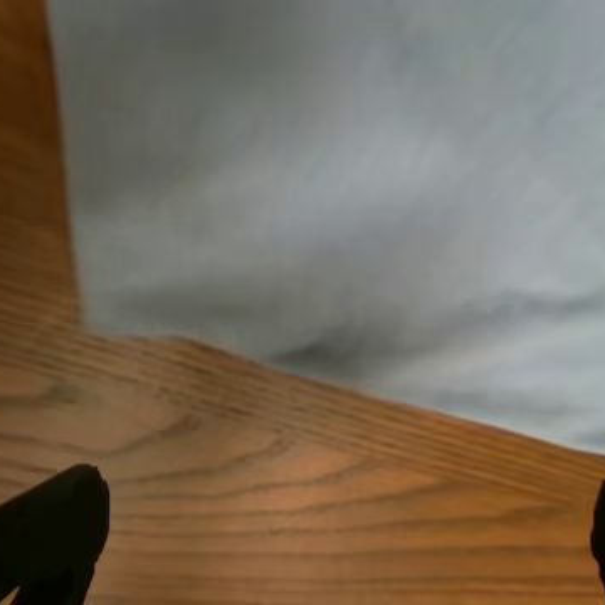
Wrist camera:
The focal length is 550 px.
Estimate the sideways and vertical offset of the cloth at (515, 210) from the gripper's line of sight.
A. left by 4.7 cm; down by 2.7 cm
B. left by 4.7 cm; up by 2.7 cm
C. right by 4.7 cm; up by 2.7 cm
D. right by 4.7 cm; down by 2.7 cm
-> C
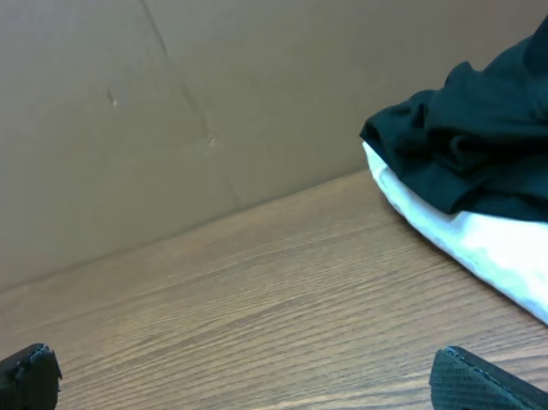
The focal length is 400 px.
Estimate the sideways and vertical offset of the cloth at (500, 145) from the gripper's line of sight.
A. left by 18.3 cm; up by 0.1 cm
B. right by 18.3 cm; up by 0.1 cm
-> B
